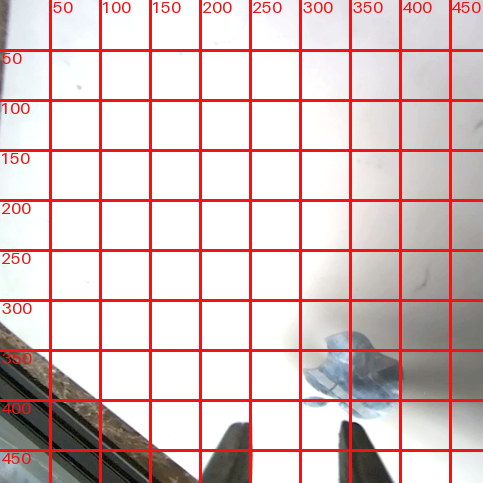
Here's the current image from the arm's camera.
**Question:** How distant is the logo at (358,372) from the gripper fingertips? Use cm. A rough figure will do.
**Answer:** 3 cm

